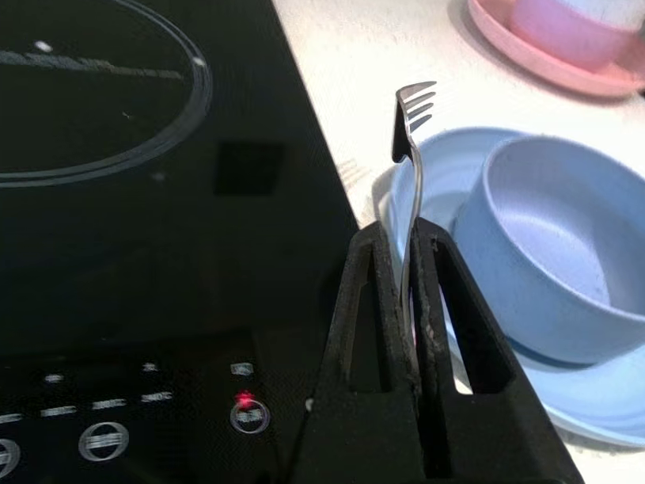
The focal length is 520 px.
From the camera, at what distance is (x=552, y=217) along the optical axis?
250 mm

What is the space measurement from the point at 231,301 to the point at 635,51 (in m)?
0.433

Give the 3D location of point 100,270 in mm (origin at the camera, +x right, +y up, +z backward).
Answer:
(-83, -11, -198)

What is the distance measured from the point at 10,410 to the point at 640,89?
0.458 meters

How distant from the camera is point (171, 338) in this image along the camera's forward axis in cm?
18.3

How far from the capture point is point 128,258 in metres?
0.204

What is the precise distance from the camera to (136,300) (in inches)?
7.54

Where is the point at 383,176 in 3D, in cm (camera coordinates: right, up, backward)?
(3.3, 3.5, -27.1)

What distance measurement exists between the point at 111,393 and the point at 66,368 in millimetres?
17

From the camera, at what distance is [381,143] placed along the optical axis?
0.949ft

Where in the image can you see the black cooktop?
(48, 200)

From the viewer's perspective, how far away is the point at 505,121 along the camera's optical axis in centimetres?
33.8

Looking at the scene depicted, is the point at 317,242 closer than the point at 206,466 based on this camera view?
No

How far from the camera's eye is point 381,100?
31.8cm

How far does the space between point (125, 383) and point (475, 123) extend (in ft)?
0.855

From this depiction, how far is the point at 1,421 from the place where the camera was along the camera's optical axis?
0.509ft

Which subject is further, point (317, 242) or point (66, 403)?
point (317, 242)
